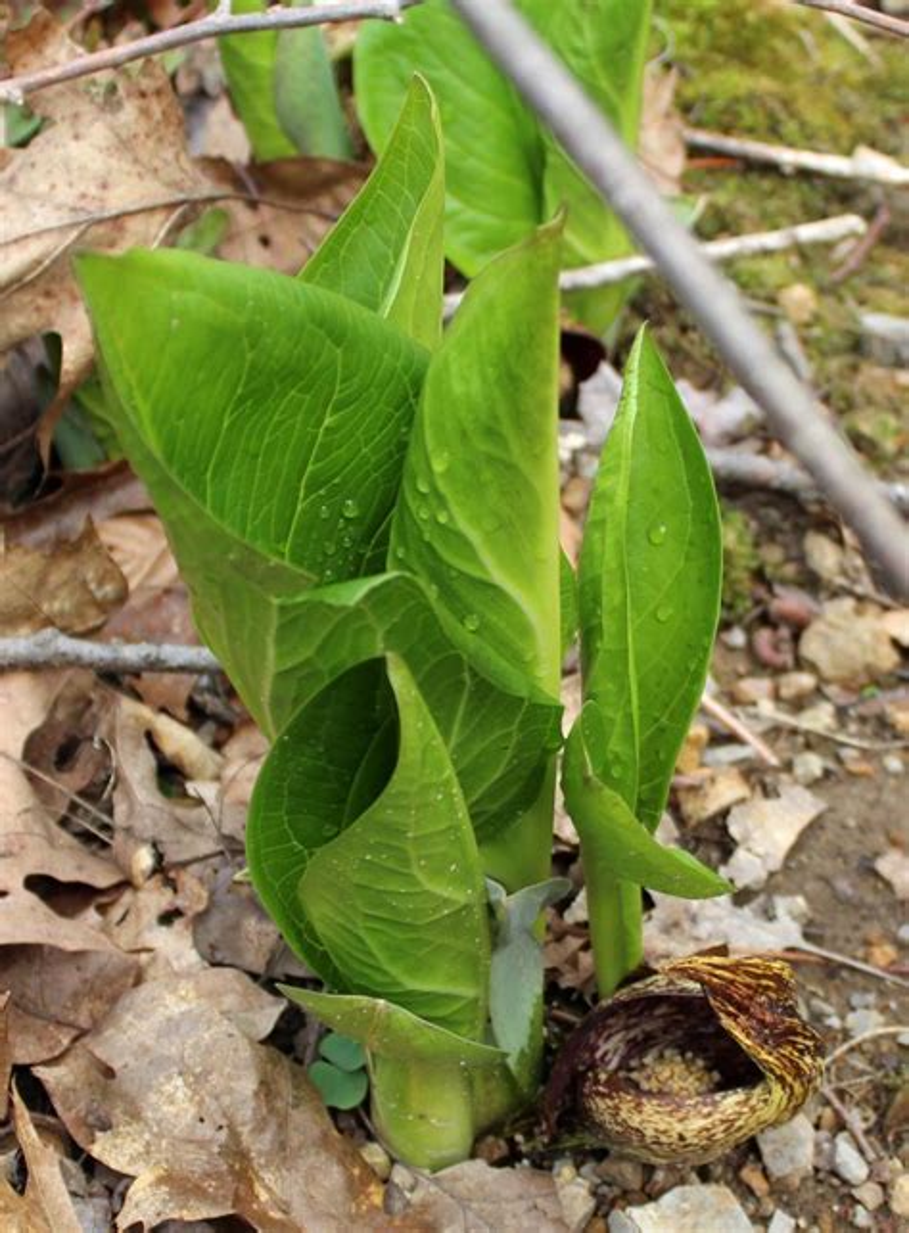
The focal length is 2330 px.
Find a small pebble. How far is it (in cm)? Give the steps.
Pixel: (789, 1151)
Edge pixels: (783, 1184), (796, 1115)
Size in pixels = √((796 - 783)² + (1184 - 1115)²) = 70 px
Real size ≈ 2.2 cm
Distance = focal length × real size / size in pixels = 2330 × 2.2 / 70 = 73.2 cm
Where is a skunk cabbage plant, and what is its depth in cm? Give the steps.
Pixel: (424, 616)
Edge pixels: (417, 79), (524, 1099)
Size in pixels = √((524 - 417)² + (1099 - 79)²) = 1026 px
Real size ≈ 26.8 cm
Distance = focal length × real size / size in pixels = 2330 × 26.8 / 1026 = 60.9 cm
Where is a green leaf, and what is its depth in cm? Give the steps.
Pixel: (649, 587)
Edge pixels: (637, 814), (645, 330)
Size in pixels = √((645 - 637)² + (814 - 330)²) = 484 px
Real size ≈ 13.4 cm
Distance = focal length × real size / size in pixels = 2330 × 13.4 / 484 = 64.5 cm
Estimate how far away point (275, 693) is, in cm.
60.5
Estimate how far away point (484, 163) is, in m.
0.977
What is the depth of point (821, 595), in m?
0.948
